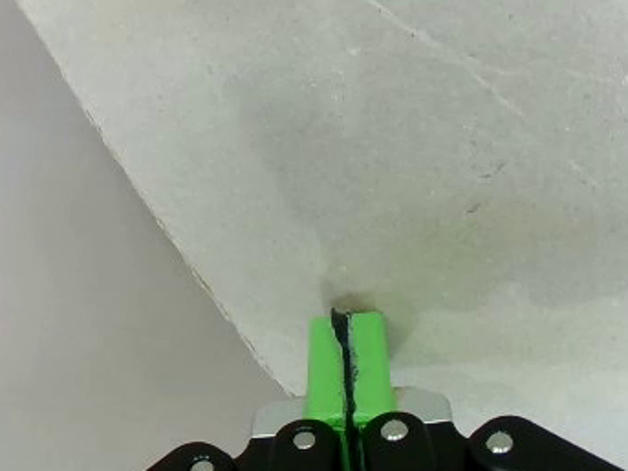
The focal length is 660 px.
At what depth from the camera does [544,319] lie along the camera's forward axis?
0.433ft

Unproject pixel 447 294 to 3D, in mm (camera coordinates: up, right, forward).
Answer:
(-12, 27, 132)

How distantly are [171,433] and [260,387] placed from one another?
0.05 meters

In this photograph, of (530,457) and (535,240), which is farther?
(535,240)

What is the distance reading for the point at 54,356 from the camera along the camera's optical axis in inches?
10.05

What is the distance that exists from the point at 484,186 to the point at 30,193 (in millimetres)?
167

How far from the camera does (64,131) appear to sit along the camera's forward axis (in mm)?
209

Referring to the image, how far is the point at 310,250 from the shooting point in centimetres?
13.1

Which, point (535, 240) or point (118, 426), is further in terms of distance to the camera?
point (118, 426)

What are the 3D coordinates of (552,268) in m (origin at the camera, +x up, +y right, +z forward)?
(-0.007, 0.047, 0.126)

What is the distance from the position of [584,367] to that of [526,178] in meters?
0.05

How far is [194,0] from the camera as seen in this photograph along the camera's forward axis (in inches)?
4.22

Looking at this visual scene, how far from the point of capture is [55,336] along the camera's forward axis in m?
0.25

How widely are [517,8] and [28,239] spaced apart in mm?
192

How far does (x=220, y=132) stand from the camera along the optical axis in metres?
0.12

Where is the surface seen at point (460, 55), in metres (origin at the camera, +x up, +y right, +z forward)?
(0.030, 0.025, 0.107)

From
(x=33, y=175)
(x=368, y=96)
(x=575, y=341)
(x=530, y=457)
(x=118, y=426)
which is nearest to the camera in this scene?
(x=530, y=457)

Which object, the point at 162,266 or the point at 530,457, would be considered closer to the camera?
the point at 530,457

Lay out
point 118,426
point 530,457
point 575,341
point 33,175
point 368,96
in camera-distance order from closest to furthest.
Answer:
point 530,457 → point 368,96 → point 575,341 → point 33,175 → point 118,426

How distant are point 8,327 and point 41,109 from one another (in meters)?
0.10

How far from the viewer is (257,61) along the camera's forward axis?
0.368ft

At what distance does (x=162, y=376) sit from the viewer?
257 mm
